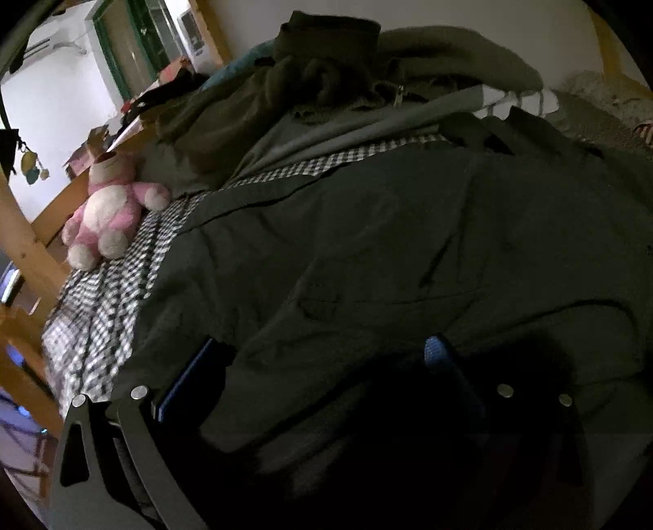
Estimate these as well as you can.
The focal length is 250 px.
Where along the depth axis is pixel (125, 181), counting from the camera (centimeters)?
Roughly 42.5 cm from the viewpoint.
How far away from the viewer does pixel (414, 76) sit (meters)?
0.276 m, roughly.
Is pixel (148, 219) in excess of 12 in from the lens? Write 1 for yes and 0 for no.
1
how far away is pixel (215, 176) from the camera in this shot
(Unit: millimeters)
407 mm, roughly.
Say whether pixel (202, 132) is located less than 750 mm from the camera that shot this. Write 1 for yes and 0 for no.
1
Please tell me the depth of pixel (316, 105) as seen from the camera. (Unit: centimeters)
Somewhere near 31.7 cm.
